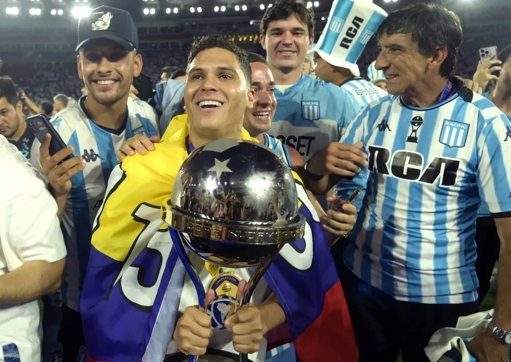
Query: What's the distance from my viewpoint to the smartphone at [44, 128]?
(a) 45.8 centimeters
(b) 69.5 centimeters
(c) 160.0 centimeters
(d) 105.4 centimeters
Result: c
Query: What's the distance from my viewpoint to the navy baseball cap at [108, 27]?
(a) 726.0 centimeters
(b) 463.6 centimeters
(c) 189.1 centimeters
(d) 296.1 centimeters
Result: c
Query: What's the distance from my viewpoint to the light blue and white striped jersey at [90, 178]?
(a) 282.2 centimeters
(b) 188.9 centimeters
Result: b
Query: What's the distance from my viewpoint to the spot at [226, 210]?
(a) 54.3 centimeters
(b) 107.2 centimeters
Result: b
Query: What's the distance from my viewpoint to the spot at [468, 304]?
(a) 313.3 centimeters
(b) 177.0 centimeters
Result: b
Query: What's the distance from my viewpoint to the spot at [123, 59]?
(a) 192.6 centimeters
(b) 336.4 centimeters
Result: a
